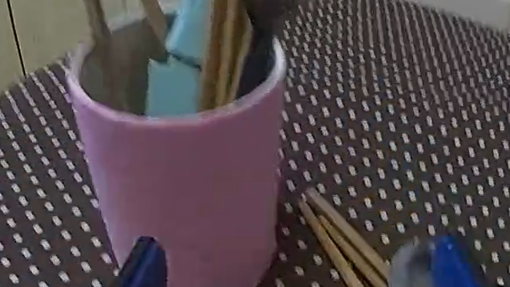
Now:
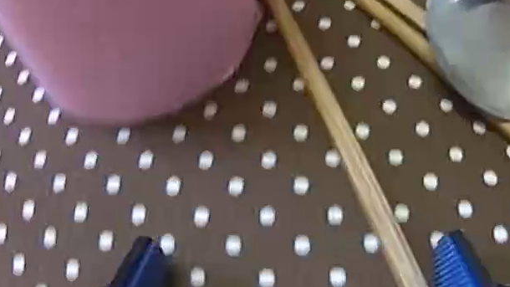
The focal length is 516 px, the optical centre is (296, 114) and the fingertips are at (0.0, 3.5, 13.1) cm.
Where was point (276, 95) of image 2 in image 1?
out of view
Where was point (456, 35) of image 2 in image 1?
out of view
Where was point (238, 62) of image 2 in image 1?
[260, 279]
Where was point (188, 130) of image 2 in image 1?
out of view
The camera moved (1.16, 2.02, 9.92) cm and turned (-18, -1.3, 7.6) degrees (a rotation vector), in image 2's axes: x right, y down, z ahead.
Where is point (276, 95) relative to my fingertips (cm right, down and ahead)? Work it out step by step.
Same point in image 1: out of view, so can't triangulate
Depth by eye ~ 15.9 cm
Right of the camera = (x - centre x) * depth / focal length = (276 - 296) * 15.9 / 516 = -0.6 cm
Down from the camera = (y - centre y) * depth / focal length = (95 - 114) * 15.9 / 516 = -0.6 cm
From the fingertips = (right, down, depth) - fingertips = (-0.6, -0.6, 15.9) - (0.0, 3.5, 13.1) = (-0.6, -4.1, 2.8) cm
Between the fingers? no
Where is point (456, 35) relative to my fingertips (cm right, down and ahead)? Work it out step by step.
Same point in image 1: out of view, so can't triangulate
Depth by eye ~ 15.0 cm
Right of the camera ~ 4.8 cm
Down from the camera ~ -2.4 cm
From the fingertips = (right, down, depth) - fingertips = (4.8, -2.4, 15.0) - (0.0, 3.5, 13.1) = (4.8, -5.9, 1.9) cm
Between the fingers? no
